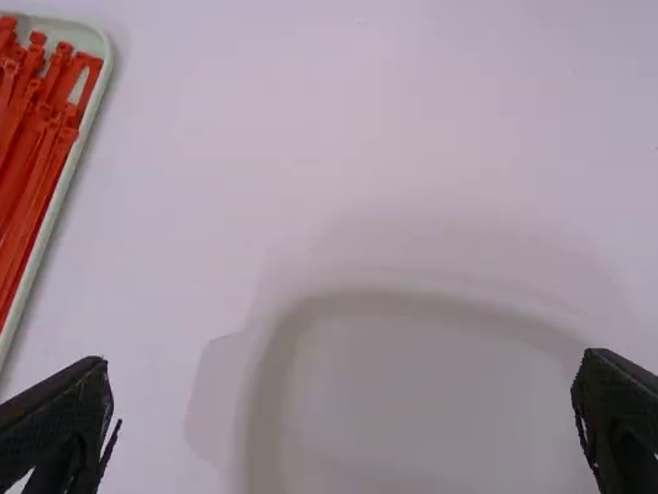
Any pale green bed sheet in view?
No.
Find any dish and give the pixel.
[429, 395]
